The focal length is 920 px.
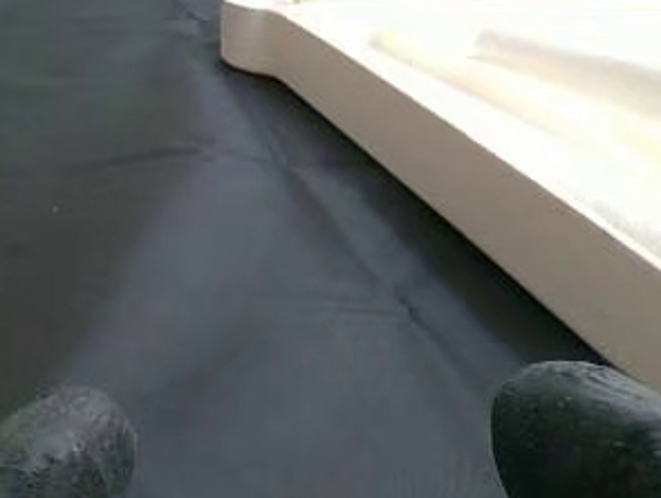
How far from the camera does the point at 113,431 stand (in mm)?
94

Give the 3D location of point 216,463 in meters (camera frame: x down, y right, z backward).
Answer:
(0.054, -0.028, -0.223)

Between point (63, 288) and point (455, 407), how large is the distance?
0.421 feet

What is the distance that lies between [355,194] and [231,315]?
0.11 meters

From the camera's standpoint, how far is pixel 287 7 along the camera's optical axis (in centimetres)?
48.7

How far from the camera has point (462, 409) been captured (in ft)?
0.84

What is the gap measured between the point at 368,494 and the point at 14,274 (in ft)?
0.47

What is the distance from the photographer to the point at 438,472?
9.09 inches

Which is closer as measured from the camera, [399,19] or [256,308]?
[256,308]

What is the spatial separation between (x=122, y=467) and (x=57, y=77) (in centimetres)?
39.7

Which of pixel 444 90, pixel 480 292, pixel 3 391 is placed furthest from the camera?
pixel 444 90

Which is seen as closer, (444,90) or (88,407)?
(88,407)

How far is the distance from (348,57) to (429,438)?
22.7cm

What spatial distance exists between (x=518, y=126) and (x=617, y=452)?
29.3cm

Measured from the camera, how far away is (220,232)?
0.33 metres

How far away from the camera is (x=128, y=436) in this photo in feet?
0.34

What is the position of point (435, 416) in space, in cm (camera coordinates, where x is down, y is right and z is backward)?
(4.6, 2.9, -25.1)

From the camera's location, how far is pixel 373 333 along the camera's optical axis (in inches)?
11.18

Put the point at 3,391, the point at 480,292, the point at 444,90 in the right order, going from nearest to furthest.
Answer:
the point at 3,391 < the point at 480,292 < the point at 444,90

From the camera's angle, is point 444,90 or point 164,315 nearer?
point 164,315

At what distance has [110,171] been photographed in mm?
368

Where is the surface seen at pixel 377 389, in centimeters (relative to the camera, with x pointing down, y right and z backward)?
(4.0, 1.3, -25.8)

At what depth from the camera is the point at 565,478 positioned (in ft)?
0.28
